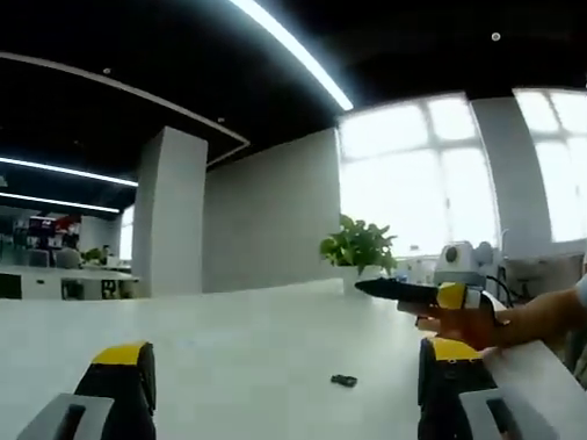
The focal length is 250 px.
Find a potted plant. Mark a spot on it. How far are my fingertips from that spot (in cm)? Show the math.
Where the fingertips would meet: at (275, 325), depth ≈ 12.4 cm
Potted plant: at (360, 247), depth ≈ 108.0 cm
Forward = object depth − fingertip depth = 108.0 − 12.4 = 95.6 cm
Right of the fingertips ≈ 36.9 cm
Down from the fingertips ≈ 2.8 cm
Straight-line distance = √(forward² + right² + down²) = √(95.6² + 36.9² + 2.8²) = 102.5 cm
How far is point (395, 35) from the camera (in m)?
1.622
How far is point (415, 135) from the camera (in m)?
2.312
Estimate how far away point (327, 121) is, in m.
2.951
